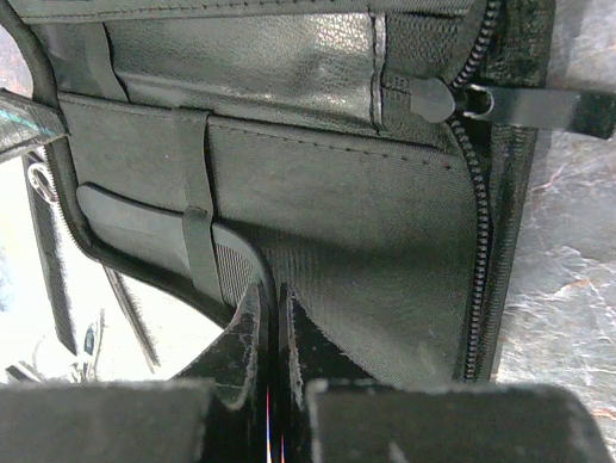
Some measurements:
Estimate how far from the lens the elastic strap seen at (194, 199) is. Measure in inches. 7.0 inches
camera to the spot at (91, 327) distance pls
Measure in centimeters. 32.6 centimeters
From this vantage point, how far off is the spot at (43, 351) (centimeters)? 44.0 centimeters
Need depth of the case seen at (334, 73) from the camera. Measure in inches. 4.5 inches
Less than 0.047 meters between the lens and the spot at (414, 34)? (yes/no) No
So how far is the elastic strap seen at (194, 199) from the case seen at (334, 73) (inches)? 3.3 inches
